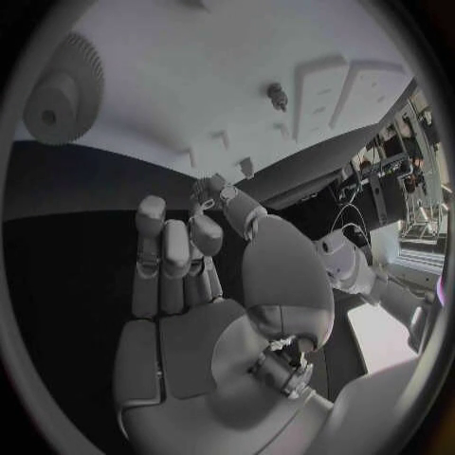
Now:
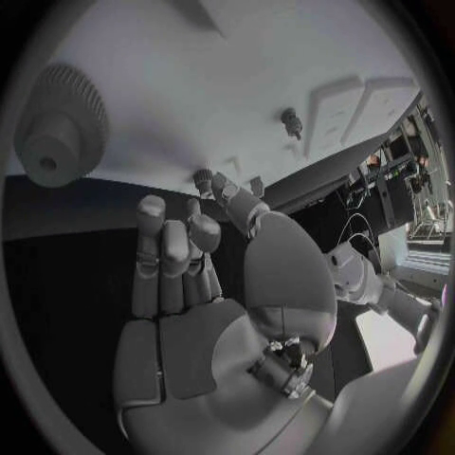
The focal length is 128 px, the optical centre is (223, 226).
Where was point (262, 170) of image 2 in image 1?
[251, 151]
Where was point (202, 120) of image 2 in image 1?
[191, 91]
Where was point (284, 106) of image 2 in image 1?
[270, 81]
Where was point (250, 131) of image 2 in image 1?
[238, 105]
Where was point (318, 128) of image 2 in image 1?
[305, 106]
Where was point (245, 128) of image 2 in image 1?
[233, 102]
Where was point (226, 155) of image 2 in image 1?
[214, 130]
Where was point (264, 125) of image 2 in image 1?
[251, 100]
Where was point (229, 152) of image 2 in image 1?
[218, 126]
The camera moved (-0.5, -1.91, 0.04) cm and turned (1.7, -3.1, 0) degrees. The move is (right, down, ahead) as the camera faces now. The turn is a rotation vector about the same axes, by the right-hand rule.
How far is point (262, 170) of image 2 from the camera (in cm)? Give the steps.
In image 1: (251, 151)
Lens distortion: too large to triangulate
Estimated depth: about 17.3 cm
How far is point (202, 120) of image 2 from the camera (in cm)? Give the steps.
In image 1: (191, 91)
Lens distortion: too large to triangulate
Estimated depth: about 7.3 cm
